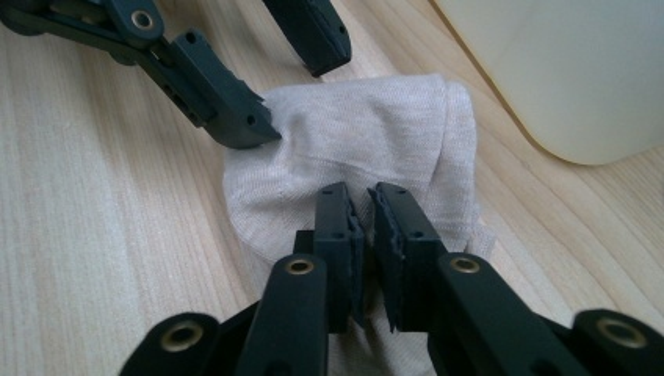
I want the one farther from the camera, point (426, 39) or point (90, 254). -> point (426, 39)
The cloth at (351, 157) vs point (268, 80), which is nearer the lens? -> cloth at (351, 157)
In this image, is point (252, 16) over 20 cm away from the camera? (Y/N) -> N.
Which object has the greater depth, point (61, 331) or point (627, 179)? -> point (627, 179)
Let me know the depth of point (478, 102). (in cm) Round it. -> 15
